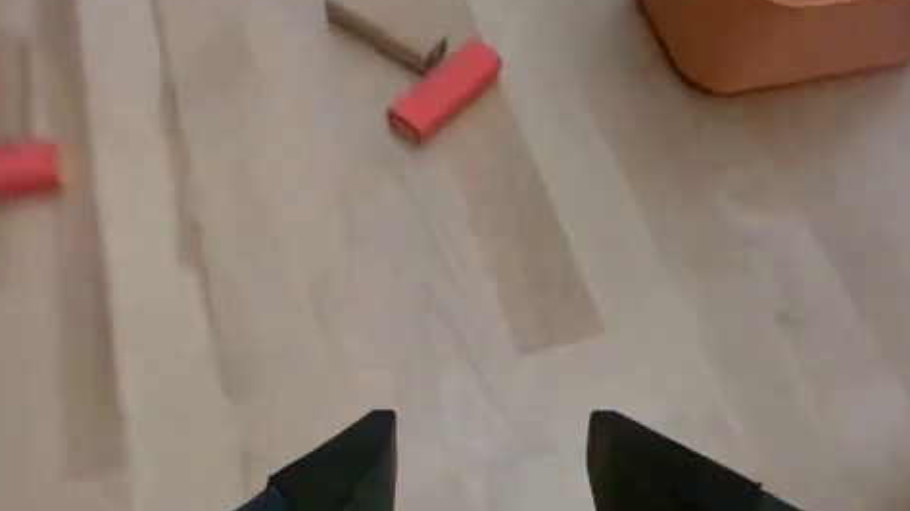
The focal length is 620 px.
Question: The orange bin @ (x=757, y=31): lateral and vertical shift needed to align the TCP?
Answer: Right: 156 millimeters and up: 86 millimeters.

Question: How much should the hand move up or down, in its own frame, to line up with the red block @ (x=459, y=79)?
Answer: Up: 62 millimeters.

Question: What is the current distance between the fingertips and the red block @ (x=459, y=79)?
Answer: 290 millimeters.

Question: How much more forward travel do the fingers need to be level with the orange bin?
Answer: 262 millimeters.

